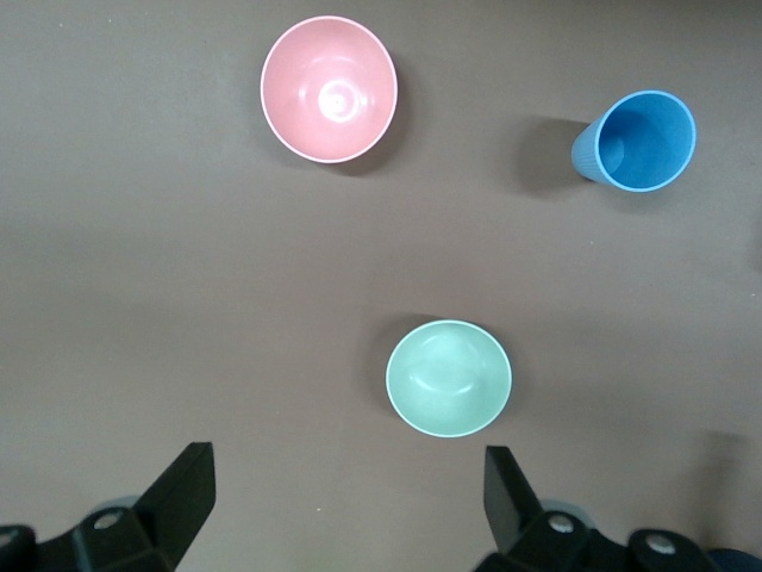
(1) Which edge of the photo, right or left, is the blue cup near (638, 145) farther from?
A) right
B) left
Solution: B
(2) In standard image coordinates, is the x value of the blue cup greater than half the image width?
A) yes
B) no
Solution: A
